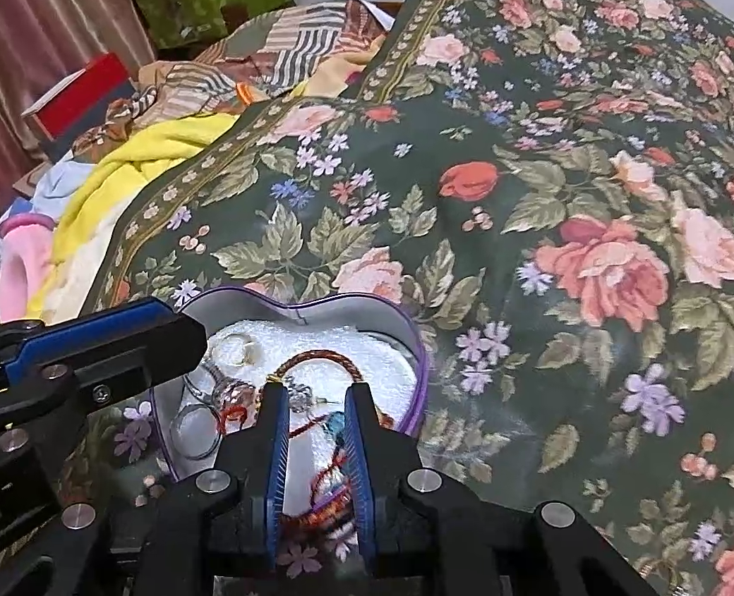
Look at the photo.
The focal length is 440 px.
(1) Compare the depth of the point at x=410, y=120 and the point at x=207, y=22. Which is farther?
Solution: point at x=207, y=22
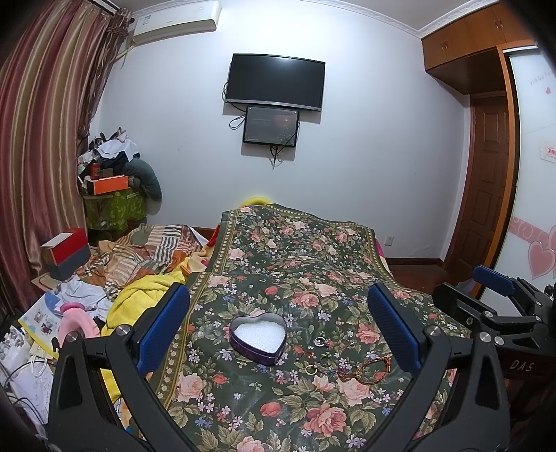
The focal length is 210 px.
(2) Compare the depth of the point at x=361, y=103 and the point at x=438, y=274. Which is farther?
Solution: point at x=438, y=274
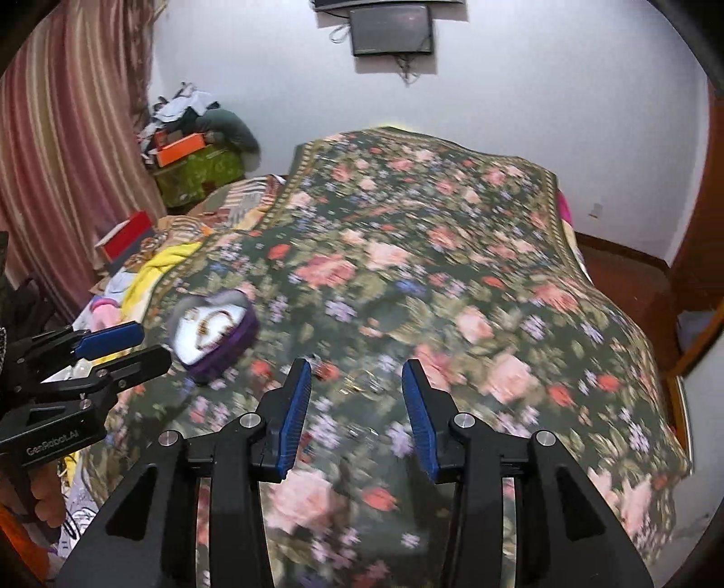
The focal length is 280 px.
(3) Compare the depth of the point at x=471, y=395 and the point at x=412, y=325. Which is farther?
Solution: point at x=412, y=325
